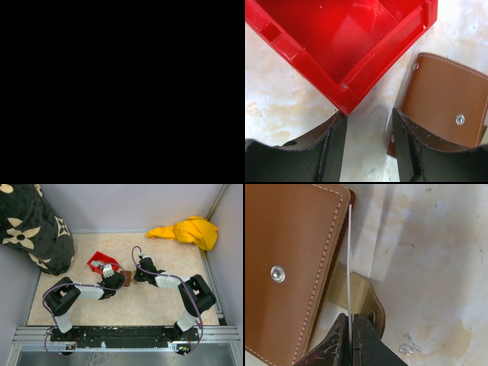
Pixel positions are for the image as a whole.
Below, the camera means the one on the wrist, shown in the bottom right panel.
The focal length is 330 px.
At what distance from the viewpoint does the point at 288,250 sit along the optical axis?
164mm

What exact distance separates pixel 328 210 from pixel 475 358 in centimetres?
10.2

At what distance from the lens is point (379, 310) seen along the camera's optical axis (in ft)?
0.57

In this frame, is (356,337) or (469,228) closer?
(356,337)

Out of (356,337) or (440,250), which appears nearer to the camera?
(356,337)

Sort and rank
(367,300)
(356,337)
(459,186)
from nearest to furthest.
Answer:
(356,337)
(459,186)
(367,300)

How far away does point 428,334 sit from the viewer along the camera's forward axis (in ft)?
0.56

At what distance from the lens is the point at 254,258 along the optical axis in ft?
0.58

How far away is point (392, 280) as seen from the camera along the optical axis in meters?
0.17

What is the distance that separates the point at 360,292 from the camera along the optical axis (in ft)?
0.57

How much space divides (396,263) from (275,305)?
0.219 feet

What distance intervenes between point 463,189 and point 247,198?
0.11m

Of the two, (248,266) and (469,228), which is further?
(248,266)

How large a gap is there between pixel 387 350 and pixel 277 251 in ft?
0.30

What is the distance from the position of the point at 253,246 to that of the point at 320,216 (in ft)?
0.15

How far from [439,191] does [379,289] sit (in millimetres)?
59

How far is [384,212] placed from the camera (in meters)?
0.17

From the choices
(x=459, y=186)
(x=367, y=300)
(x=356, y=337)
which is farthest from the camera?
(x=367, y=300)

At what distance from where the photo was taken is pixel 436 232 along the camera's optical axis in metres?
0.16

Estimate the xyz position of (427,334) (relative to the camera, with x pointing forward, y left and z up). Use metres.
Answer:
(0.171, -0.031, -0.031)

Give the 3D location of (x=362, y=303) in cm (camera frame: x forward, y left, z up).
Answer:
(17.4, 0.2, -1.5)

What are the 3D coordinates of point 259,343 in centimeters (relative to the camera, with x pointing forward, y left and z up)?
(17.9, 5.9, -3.7)

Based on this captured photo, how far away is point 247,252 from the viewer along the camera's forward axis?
0.583 feet
